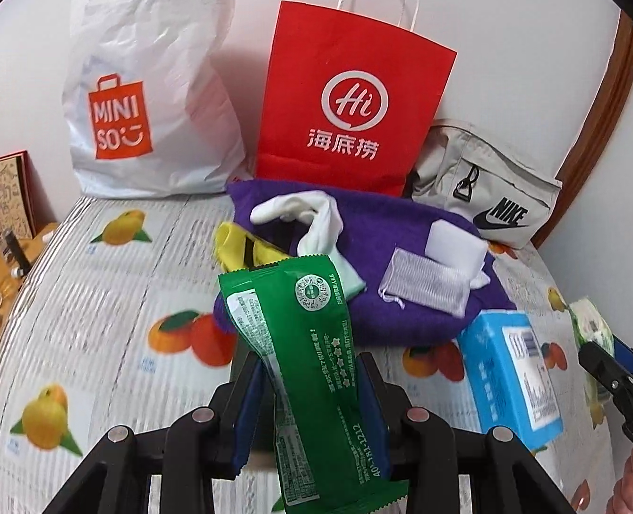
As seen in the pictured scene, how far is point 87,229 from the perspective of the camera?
0.946ft

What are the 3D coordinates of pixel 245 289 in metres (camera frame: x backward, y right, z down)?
(-0.123, -0.031, 0.014)

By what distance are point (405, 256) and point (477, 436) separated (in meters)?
0.304

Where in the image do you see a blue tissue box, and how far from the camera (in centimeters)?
[513,374], 21.7 centimeters

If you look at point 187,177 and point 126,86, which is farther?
point 187,177

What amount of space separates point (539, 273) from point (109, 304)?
2.367ft

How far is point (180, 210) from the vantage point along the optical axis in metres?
0.346

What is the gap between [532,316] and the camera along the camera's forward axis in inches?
14.74

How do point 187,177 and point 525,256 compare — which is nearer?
point 187,177

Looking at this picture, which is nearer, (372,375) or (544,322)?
(372,375)

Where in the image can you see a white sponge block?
[454,247]

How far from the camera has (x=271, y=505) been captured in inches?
6.02

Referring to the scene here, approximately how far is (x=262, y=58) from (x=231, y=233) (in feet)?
1.054

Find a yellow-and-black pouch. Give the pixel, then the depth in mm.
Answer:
(243,251), 235 mm

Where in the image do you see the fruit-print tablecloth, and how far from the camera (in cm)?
[92, 336], 20.5 cm

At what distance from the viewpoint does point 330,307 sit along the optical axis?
0.124 meters

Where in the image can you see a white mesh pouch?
[428,282]

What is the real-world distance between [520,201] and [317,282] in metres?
0.491

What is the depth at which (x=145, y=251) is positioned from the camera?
28.8cm

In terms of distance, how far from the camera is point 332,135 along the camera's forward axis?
36.8 centimetres

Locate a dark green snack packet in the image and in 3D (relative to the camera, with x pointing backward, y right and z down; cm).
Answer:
[310, 374], at (-10.9, -0.2, 4.7)

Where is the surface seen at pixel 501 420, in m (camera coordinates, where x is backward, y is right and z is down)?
(-0.203, 0.181, 0.151)

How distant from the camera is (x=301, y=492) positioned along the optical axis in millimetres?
87
